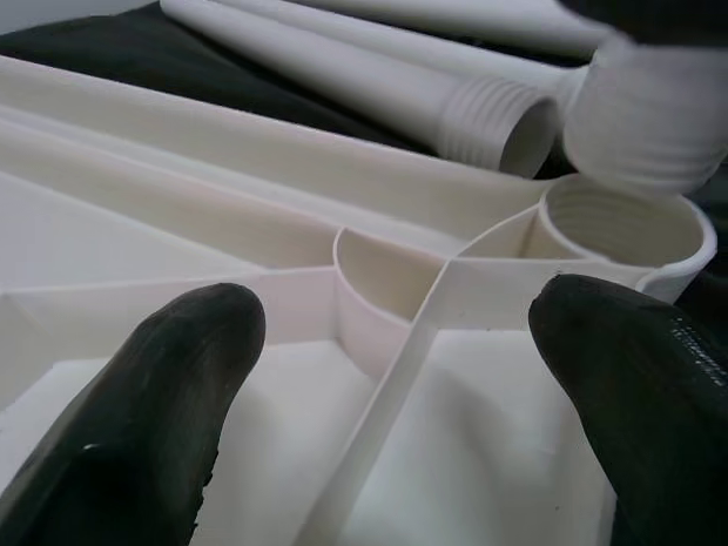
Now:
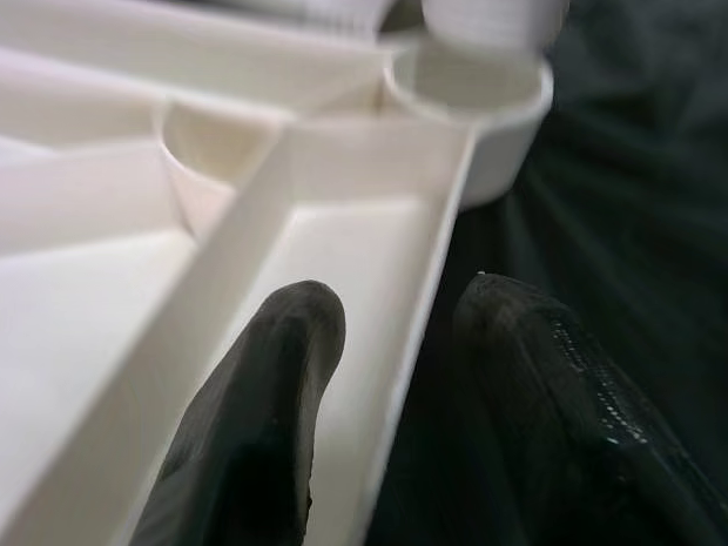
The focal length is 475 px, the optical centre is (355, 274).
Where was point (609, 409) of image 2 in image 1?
on the gripper
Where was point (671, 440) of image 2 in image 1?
on the gripper
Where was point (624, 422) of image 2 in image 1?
on the gripper
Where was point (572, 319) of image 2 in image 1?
on the gripper
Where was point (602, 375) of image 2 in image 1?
on the gripper
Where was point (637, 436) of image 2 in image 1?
on the gripper
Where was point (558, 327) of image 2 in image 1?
on the gripper
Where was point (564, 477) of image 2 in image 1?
on the gripper
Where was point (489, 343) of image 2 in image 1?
on the gripper
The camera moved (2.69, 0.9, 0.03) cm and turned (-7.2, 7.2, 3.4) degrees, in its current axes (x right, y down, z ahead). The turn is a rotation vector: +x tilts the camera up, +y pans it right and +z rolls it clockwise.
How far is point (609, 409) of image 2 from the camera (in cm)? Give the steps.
Match in image 1: it moves with the camera, so can't triangulate
Estimated depth: about 5.8 cm
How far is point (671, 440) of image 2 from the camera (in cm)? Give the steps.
Match in image 1: it moves with the camera, so can't triangulate
Estimated depth: about 5.6 cm
